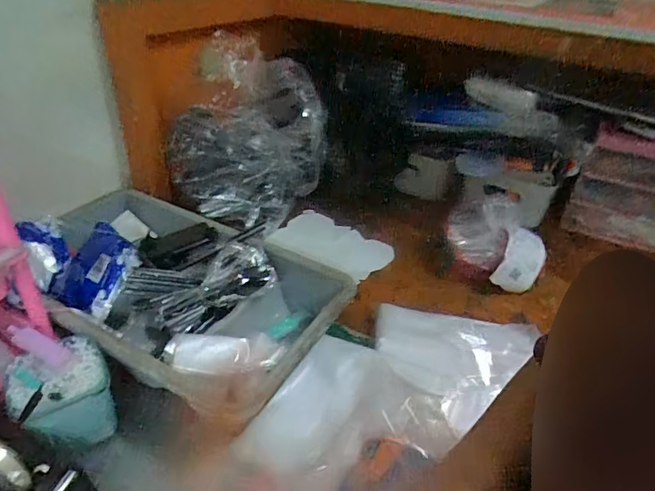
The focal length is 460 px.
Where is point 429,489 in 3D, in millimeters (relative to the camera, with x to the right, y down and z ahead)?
(76, 181, 340)

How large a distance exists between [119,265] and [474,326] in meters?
0.534

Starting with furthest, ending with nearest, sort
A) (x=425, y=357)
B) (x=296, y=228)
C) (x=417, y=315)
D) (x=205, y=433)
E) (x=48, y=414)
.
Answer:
(x=296, y=228)
(x=417, y=315)
(x=425, y=357)
(x=205, y=433)
(x=48, y=414)

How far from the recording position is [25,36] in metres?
0.780

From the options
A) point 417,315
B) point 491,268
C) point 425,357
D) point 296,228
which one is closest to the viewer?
point 425,357

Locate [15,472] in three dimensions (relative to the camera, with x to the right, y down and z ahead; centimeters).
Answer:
(-29.6, 21.6, 43.5)

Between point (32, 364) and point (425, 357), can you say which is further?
point (425, 357)

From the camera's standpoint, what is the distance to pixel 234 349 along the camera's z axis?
1.901ft

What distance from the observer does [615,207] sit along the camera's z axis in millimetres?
963

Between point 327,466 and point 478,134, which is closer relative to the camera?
point 327,466

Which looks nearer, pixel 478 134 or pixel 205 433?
pixel 205 433

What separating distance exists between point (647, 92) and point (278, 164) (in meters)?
0.682

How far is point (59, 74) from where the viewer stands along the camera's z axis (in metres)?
0.806

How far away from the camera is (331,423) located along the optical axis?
1.891 feet

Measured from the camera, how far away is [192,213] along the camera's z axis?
80.4 centimetres

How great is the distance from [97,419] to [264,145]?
49.5 cm

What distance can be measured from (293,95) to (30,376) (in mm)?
580

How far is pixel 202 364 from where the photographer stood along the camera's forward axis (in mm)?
559

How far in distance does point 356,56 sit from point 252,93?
20.3 cm

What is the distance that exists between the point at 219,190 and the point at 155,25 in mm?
344

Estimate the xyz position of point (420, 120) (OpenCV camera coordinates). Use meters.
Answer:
(0.209, -0.281, 1.027)

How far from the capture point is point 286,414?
58.0cm

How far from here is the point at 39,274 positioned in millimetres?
705
